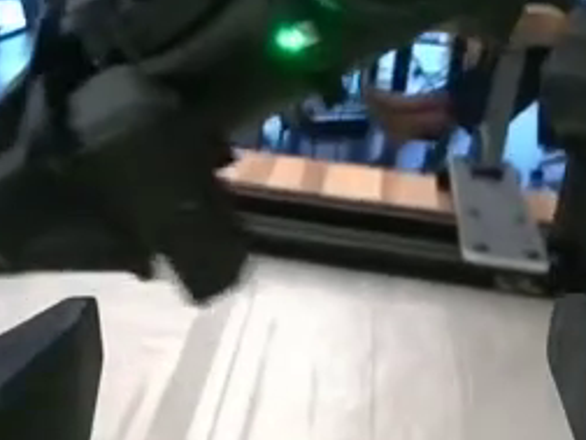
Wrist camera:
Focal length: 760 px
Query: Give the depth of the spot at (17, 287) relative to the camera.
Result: ~39.5 cm.
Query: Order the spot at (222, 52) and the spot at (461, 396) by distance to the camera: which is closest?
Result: The spot at (222, 52).
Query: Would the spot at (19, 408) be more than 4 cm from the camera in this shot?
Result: Yes.
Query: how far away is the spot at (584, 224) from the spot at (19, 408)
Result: ~41.9 cm.
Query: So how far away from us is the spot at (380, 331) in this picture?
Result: ~39.3 cm.
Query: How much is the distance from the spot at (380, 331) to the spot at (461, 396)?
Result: ~5.8 cm.
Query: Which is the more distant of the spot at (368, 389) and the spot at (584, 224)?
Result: The spot at (584, 224).
